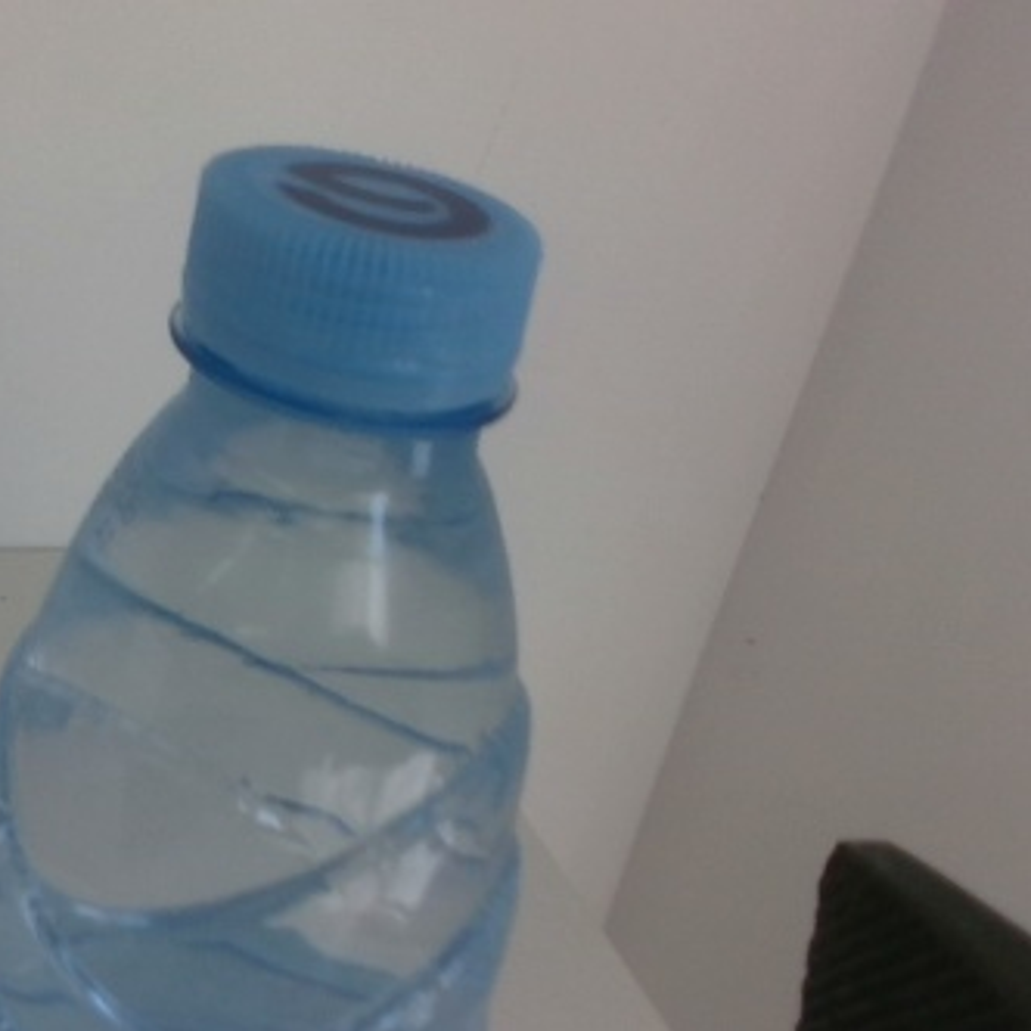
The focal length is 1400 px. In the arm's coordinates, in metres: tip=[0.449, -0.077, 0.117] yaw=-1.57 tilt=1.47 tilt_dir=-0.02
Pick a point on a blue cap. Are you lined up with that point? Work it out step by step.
Blue cap: at (361, 265)
Going straight down, the gripper lands: below the image
Offset right in the image ≈ 0.006 m
Offset up in the image ≈ 0.251 m
Image right, in the arm's axes = (cos(yaw), sin(yaw)) = (cos(-1.57), sin(-1.57)) = (0.001, -1.000)
Image up, in the arm's axes = (-sin(yaw), cos(yaw)) = (1.000, 0.001)
Move = offset right · image right + offset up · image up = 0.006 · (0.001, -1.000) + 0.251 · (1.000, 0.001) = (0.251, -0.006) m
Goal = tip + move = (0.449, -0.077) + (0.251, -0.006) = (0.700, -0.083) m
Distance to move = √(0.251² + (-0.006)²) = 0.251 m
Lined up (within 0.02 m)? 0.251 ≥ 0.02, so no
